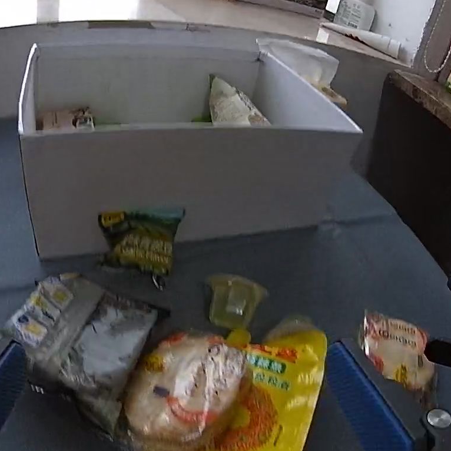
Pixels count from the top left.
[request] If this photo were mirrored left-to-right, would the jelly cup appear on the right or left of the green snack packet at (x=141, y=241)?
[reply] left
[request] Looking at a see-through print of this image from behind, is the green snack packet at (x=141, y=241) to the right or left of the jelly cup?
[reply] right
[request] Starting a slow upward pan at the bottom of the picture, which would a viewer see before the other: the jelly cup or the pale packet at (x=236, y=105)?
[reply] the jelly cup
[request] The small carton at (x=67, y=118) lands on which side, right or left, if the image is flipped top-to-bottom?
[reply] left
